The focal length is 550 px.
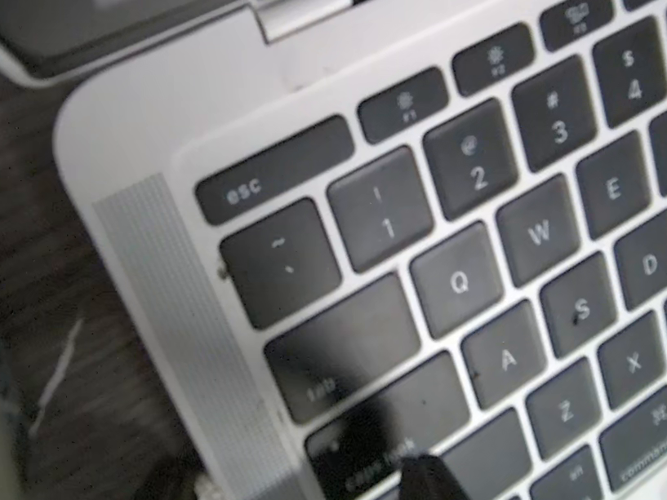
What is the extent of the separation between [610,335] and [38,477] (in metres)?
0.110

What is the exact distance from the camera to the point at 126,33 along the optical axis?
0.074m

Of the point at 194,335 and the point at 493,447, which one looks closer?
the point at 194,335

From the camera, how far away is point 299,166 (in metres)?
0.086

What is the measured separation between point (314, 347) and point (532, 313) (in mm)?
45

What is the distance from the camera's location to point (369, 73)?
3.41 inches

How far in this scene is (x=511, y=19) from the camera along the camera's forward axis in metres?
0.095

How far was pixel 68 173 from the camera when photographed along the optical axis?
0.073m

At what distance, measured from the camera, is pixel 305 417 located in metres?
0.096

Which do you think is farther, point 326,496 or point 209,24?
point 326,496

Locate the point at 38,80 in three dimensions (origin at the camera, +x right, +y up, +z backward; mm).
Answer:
(-42, 22, -72)

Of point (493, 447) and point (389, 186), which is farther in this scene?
point (493, 447)

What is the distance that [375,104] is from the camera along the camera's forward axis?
88mm

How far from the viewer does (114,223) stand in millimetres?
77

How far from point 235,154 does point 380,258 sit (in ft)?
0.101

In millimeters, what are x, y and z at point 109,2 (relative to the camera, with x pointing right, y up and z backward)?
(-31, 32, -70)

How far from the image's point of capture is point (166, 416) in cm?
9.3

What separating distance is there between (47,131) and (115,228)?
17 millimetres

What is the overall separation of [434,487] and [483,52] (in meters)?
0.067

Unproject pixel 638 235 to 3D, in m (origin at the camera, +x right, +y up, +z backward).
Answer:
(0.062, 0.004, -0.118)

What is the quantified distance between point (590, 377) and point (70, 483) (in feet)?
0.331
